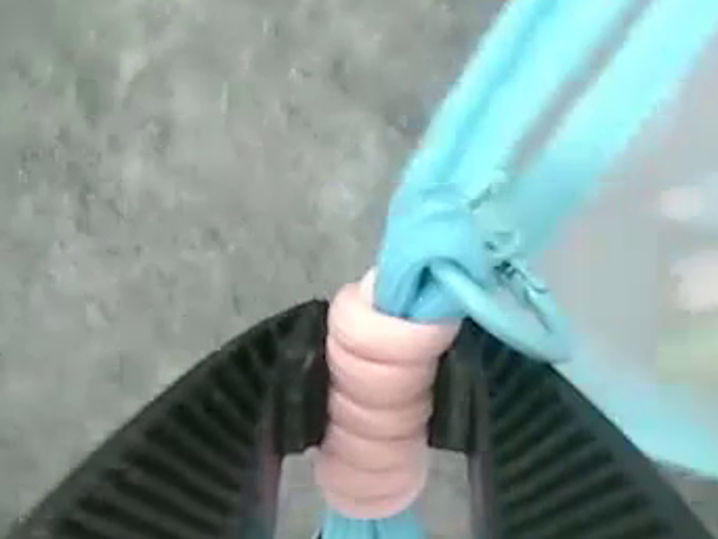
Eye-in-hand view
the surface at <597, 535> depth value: 3.6 inches
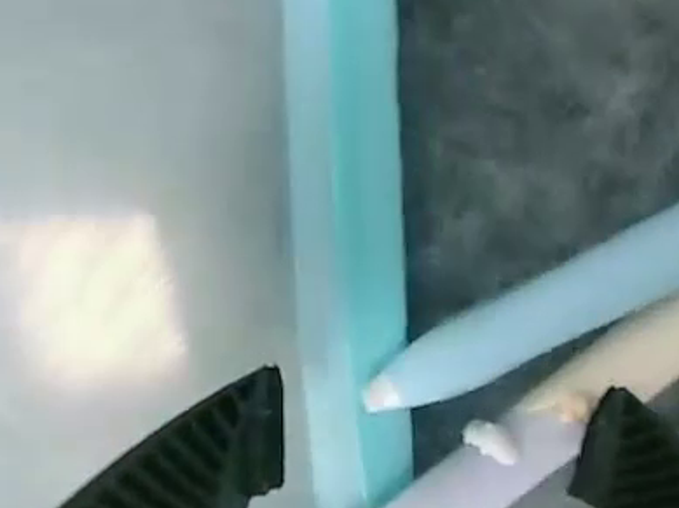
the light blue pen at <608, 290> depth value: 4.8 inches
